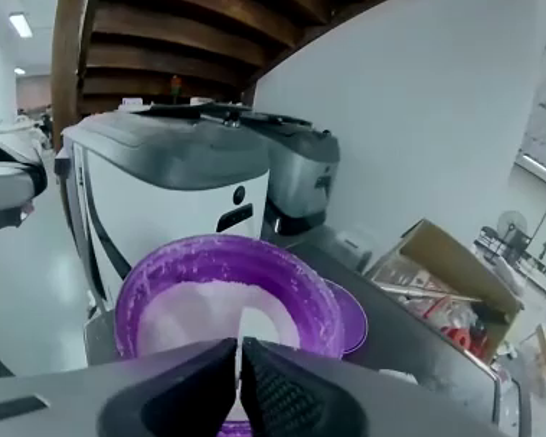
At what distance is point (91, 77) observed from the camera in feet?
3.214

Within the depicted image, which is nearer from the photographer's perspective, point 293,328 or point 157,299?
point 157,299

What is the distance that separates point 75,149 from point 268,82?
1498mm

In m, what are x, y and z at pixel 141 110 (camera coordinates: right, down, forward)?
(-0.334, -0.291, 0.481)

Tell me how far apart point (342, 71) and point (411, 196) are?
0.834m

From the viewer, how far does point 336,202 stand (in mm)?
1438

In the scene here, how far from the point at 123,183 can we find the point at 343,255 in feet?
3.022

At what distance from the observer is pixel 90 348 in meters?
0.196

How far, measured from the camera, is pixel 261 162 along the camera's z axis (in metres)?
0.619

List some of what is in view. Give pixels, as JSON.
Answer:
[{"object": "thin white strip", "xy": [236, 356]}]

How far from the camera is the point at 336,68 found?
119.3 centimetres

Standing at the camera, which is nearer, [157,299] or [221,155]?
[157,299]

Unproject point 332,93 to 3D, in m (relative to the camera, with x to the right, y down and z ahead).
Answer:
(0.378, -0.779, 1.263)

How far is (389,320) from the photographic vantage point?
38.2cm

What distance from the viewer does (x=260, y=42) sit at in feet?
4.272

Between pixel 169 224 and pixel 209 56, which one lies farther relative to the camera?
pixel 209 56

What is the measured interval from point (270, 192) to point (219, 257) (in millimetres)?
834

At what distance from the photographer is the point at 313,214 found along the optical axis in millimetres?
1198
